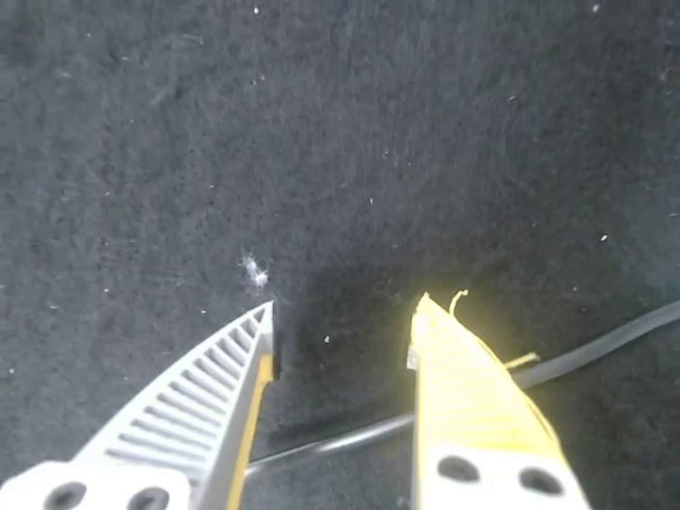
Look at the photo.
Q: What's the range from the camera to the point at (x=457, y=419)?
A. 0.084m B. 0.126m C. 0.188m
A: A
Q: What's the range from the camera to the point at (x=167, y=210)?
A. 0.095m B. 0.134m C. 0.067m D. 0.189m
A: B
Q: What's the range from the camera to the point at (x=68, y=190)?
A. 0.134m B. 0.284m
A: A
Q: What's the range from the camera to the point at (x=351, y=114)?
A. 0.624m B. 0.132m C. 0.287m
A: B
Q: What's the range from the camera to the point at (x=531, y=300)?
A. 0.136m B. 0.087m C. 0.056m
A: A
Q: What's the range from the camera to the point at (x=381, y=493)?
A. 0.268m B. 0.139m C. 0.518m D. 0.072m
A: B
